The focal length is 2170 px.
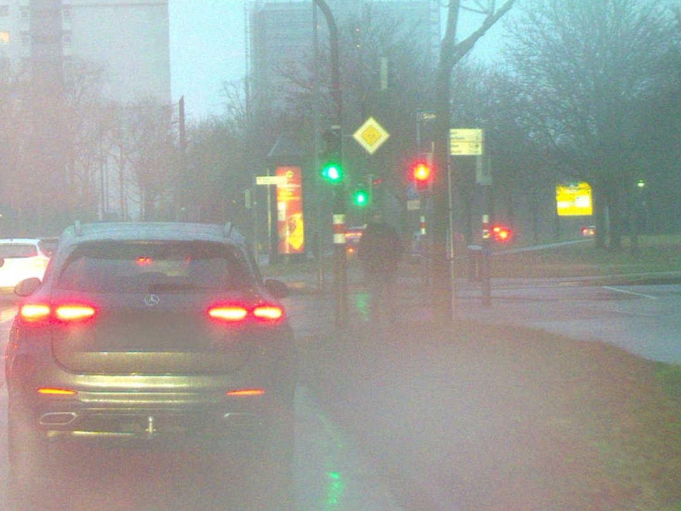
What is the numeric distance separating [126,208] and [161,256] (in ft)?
1.18

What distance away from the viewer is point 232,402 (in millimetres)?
12997

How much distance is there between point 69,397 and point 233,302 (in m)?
1.14

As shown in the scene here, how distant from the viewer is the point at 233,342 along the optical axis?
42.9ft

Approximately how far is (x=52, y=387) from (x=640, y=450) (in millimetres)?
3495

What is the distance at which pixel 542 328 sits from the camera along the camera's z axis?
2444cm

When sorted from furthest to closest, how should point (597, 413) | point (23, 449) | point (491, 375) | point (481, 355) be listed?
1. point (481, 355)
2. point (491, 375)
3. point (597, 413)
4. point (23, 449)

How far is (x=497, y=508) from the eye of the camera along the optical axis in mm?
11096

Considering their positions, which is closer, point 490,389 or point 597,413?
point 597,413

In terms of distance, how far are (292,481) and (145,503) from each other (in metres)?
0.89

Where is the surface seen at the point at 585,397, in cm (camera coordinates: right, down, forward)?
(174, 101, 1550)

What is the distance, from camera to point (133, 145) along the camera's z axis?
13.1 metres

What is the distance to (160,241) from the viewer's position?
516 inches

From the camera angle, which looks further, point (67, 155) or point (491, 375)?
point (491, 375)

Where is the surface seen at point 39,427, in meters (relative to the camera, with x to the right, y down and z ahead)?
(-1.81, 1.03, 12.98)

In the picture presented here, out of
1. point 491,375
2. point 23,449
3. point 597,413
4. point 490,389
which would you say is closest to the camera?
point 23,449

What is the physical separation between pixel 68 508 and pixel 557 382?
562 cm

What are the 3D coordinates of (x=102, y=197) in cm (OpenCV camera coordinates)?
(-144, -35, 1303)

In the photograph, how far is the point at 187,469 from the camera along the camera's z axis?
13.0m

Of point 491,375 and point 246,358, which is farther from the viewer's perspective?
point 491,375

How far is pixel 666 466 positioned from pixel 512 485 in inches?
35.1

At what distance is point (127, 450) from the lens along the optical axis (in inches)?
511

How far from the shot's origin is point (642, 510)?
33.7ft
